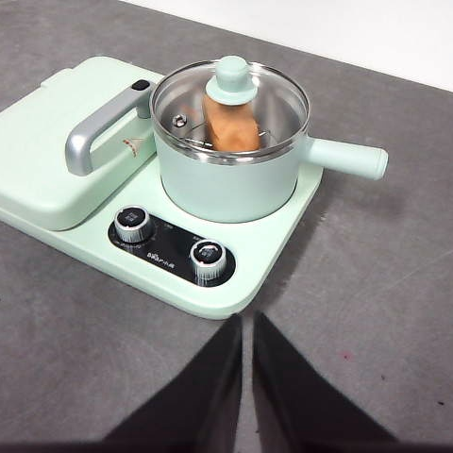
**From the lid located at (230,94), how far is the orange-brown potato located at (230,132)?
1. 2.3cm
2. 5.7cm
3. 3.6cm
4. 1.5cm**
3.

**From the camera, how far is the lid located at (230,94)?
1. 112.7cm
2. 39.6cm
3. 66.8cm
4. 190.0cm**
2.

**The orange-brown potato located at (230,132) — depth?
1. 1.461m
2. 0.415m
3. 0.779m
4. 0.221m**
2.

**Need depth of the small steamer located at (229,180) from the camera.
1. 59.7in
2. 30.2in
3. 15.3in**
3.

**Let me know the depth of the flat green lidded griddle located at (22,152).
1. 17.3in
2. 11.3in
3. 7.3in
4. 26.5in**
1.

